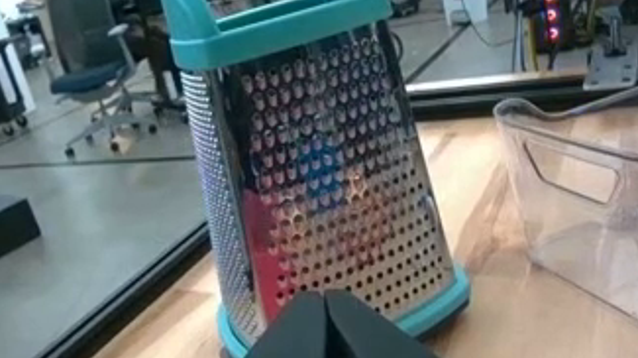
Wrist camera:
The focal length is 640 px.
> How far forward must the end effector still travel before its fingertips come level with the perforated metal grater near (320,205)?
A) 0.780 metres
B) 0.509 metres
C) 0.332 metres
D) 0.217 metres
D
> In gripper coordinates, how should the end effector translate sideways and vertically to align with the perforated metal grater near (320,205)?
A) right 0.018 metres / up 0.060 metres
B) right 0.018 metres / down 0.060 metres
B
